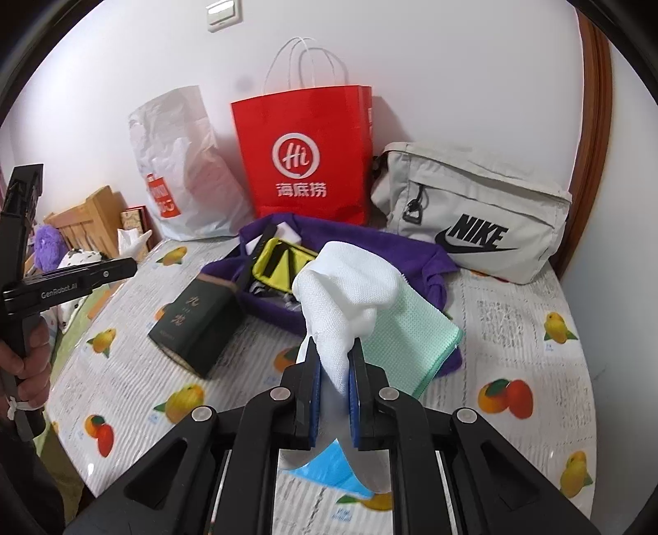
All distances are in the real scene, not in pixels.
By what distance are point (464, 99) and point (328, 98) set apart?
0.878 feet

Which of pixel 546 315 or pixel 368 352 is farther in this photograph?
pixel 546 315

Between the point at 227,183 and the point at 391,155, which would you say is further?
the point at 227,183

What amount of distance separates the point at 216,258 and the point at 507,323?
516 millimetres

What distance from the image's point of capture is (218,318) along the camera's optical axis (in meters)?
0.286

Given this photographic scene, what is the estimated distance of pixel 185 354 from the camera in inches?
9.39

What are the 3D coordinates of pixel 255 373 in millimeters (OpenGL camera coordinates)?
(-96, -114, -282)

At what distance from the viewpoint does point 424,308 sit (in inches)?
5.90

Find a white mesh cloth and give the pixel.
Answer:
(345,284)

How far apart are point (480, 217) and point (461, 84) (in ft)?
0.902

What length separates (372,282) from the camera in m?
0.142

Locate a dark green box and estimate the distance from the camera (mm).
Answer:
[197,321], 264 mm

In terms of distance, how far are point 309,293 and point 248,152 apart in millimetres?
400

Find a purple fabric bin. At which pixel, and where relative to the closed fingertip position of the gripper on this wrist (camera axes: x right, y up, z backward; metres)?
(411, 247), offset (0.123, 0.089, -0.268)

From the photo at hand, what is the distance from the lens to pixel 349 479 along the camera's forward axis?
0.149 metres

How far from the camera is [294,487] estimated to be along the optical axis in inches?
7.16

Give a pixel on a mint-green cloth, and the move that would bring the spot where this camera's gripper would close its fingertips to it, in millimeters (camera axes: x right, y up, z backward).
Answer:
[406,340], offset (39, 4, -3)

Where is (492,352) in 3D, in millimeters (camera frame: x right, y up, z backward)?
(207, -95, -275)

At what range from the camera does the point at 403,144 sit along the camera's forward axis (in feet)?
1.107

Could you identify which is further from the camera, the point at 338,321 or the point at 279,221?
the point at 279,221

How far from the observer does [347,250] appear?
159mm
